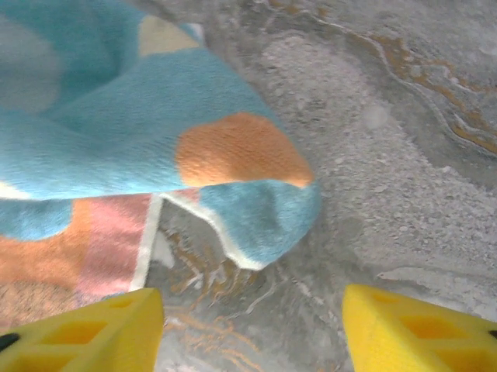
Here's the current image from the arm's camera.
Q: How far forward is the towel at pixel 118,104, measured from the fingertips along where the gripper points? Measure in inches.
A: 2.1 in
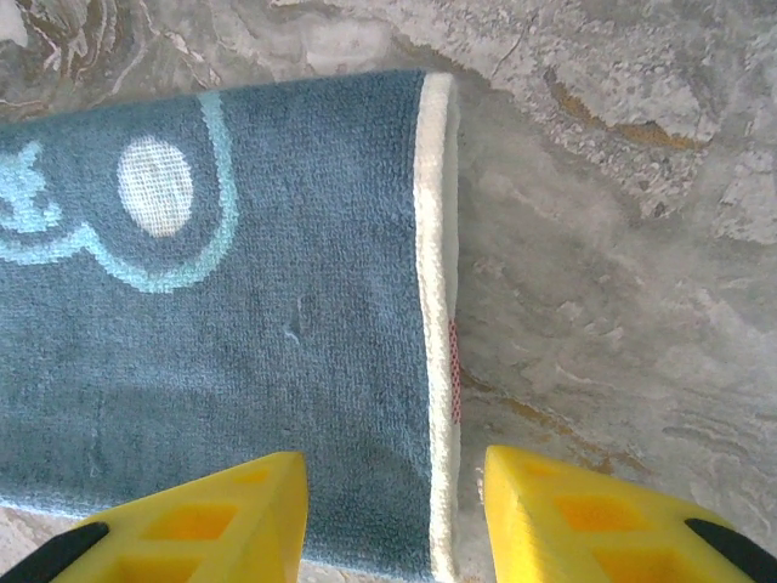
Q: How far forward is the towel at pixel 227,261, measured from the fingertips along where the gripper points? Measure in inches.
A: 2.0 in
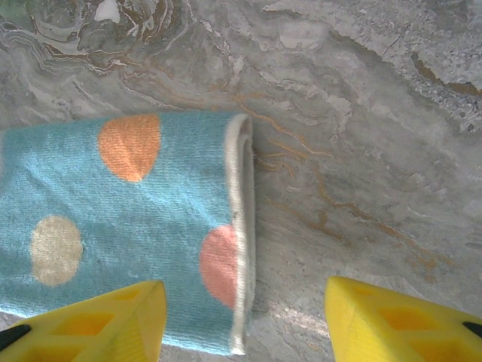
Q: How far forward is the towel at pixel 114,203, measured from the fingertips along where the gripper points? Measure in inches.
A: 3.3 in
